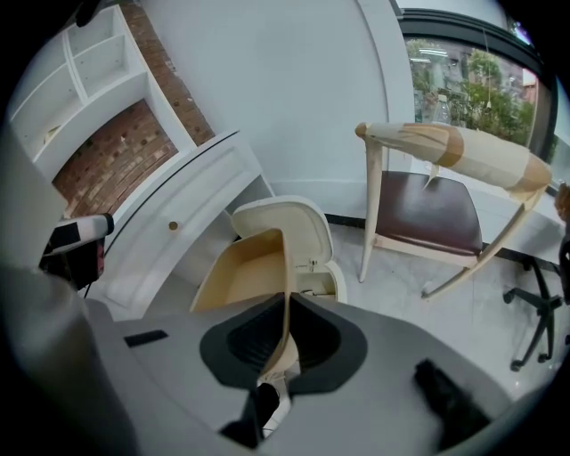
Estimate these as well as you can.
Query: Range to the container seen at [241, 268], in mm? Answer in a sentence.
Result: The container seen at [241, 268] has a depth from the camera of 204 millimeters.
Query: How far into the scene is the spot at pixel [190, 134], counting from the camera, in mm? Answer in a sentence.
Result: From the viewpoint of this photo, the spot at pixel [190, 134] is 687 millimeters away.
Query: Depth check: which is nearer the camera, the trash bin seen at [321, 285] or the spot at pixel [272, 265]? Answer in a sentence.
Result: Checking the trash bin seen at [321, 285] against the spot at pixel [272, 265], the one with less depth is the spot at pixel [272, 265].
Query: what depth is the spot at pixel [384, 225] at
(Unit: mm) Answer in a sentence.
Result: By my estimate, the spot at pixel [384, 225] is 324 millimeters from the camera.
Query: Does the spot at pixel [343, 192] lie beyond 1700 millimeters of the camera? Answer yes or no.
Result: No.
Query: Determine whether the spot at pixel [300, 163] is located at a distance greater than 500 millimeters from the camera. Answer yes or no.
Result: Yes.
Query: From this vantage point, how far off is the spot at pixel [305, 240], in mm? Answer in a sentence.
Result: Relative to the camera, the spot at pixel [305, 240] sits at a depth of 293 millimeters.
